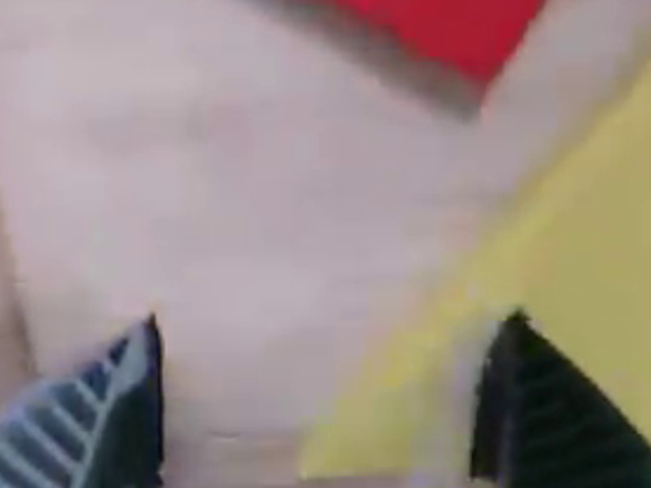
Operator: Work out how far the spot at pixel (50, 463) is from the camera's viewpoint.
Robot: 0.101m
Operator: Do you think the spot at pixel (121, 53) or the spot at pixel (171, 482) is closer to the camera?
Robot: the spot at pixel (121, 53)
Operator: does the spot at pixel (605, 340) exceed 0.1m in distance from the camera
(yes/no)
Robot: yes
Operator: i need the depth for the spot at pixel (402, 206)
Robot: 0.132m
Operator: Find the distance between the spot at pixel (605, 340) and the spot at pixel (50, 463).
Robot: 0.073m
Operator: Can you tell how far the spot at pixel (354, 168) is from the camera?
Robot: 0.130m
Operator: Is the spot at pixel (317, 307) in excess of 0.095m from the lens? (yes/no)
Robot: yes
